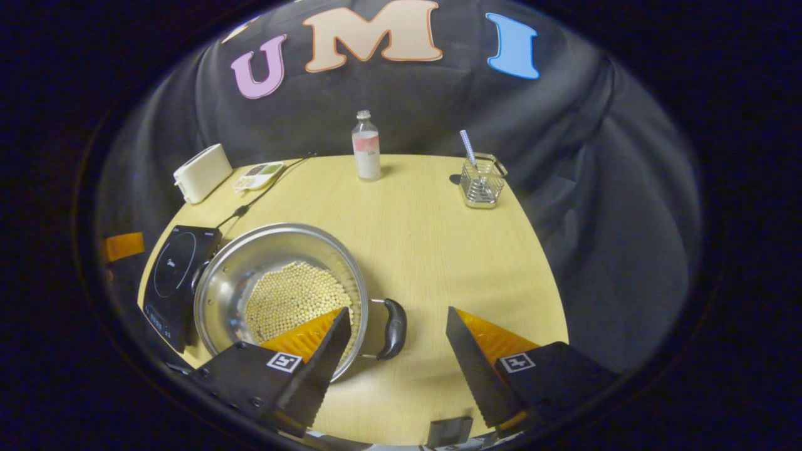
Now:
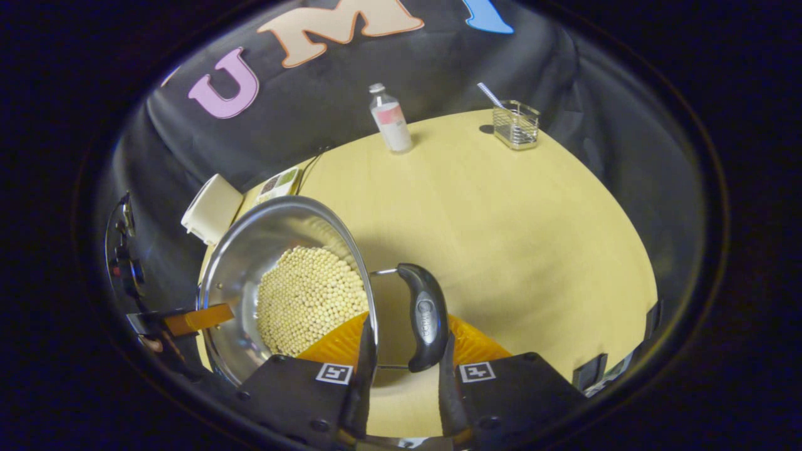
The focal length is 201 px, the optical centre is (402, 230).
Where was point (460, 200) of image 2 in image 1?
[398, 238]
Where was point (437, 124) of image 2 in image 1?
[412, 161]
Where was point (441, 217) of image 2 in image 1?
[377, 249]
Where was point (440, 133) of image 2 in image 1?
[411, 171]
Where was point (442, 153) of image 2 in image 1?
[403, 192]
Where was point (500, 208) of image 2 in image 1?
[427, 253]
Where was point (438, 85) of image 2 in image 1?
[432, 124]
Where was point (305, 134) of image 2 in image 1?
[300, 135]
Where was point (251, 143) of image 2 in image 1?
[252, 127]
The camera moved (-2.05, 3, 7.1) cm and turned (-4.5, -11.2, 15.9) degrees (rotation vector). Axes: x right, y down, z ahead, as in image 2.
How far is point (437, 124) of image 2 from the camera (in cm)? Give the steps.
Same point in image 1: (412, 161)
Lens distortion: too large to triangulate
Estimated depth ~ 45.6 cm
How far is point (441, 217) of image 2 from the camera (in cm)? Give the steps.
Same point in image 1: (377, 249)
Lens distortion: small
With the camera's turn undone = (377, 249) rotated by (4.5, 11.2, -15.9) degrees = (420, 234)
Disparity in x = 420 - 441 = -21 px
Pixels from centre = 420 - 402 = 18 px
Depth = (focal length * move right - pixels from centre * move ahead) / disparity = (201 * (-2.05) - 18 * 7.1) / (-21) = (-412.05 - 127.8) / (-21) = -539.85 / (-21) = 25.7 cm
